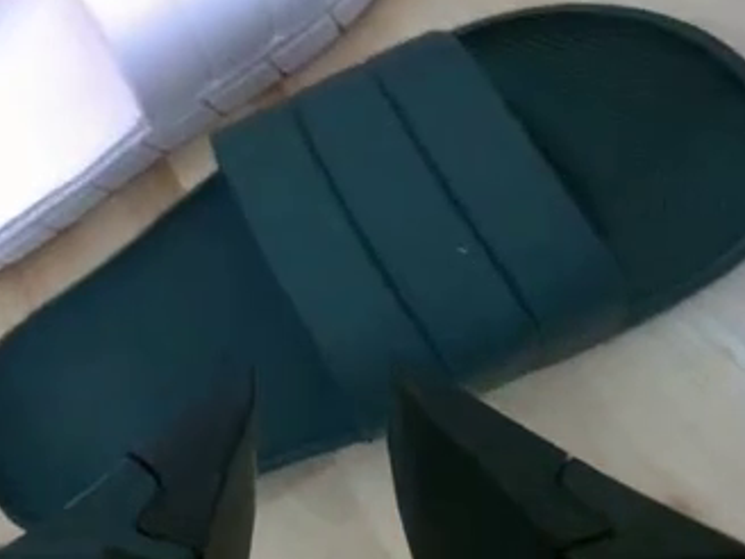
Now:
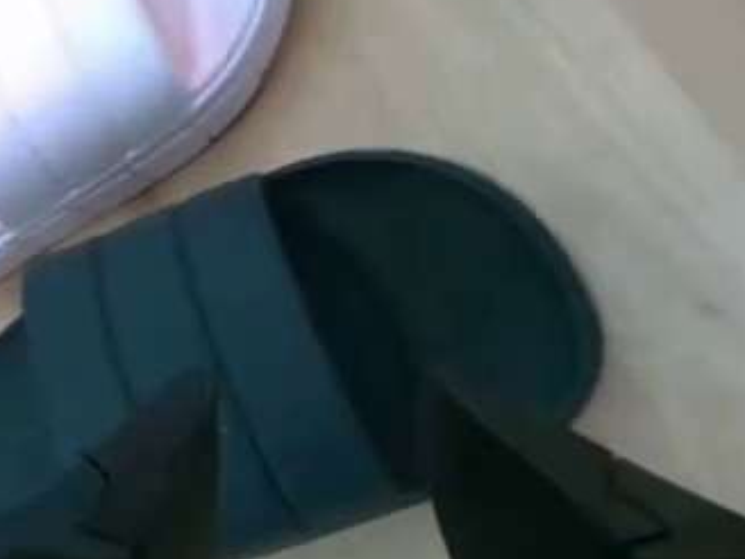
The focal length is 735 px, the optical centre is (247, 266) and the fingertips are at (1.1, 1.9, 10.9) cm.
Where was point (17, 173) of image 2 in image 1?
[171, 56]
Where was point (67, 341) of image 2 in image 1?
[284, 192]
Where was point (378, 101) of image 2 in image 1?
out of view
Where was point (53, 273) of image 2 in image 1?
[252, 130]
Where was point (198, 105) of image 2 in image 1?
out of view
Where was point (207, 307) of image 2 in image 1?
[429, 148]
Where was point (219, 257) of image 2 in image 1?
[431, 97]
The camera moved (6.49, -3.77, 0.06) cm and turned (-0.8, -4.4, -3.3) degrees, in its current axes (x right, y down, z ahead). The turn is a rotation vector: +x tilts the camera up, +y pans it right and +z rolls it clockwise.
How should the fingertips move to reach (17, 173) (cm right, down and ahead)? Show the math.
Same point in image 1: (171, 56)
Lens distortion: small
Without the rotation = (171, 56) rotated by (0.8, 4.4, 3.3) degrees = (240, 43)
Parallax in x = 240 - 17 = 223 px
Pixels from centre = 240 - 247 = -7 px
Depth = (focal length * move right - pixels from centre * move ahead) / parallax = (735 * 6.49 - (-7) * 0.06) / 223 = (4770.15 - (-0.42)) / 223 = 4770.57 / 223 = 21.4 cm
Right of the camera = (x - centre x) * depth / focal length = (17 - 247) * 21.4 / 735 = -6.7 cm
Down from the camera = (y - centre y) * depth / focal length = (173 - 266) * 21.4 / 735 = -2.7 cm
Offset = (right, down, depth) - fingertips = (-6.7, -2.7, 21.4) - (1.1, 1.9, 10.9) = (-7.8, -4.6, 10.5) cm
Between the fingers? no
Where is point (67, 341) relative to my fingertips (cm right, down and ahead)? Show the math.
Same point in image 1: (284, 192)
Lens distortion: small
Without the rotation = (284, 192) rotated by (0.8, 4.4, 3.3) degrees = (346, 185)
Parallax in x = 346 - 67 = 279 px
Pixels from centre = 346 - 247 = 99 px
Depth = (focal length * move right - pixels from centre * move ahead) / parallax = (735 * 6.49 - 99 * 0.06) / 279 = (4770.15 - 5.94) / 279 = 4764.21 / 279 = 17.1 cm
Right of the camera = (x - centre x) * depth / focal length = (67 - 247) * 17.1 / 735 = -4.2 cm
Down from the camera = (y - centre y) * depth / focal length = (341 - 266) * 17.1 / 735 = 1.7 cm
Offset = (right, down, depth) - fingertips = (-4.2, 1.7, 17.1) - (1.1, 1.9, 10.9) = (-5.3, -0.2, 6.2) cm
Between the fingers? no
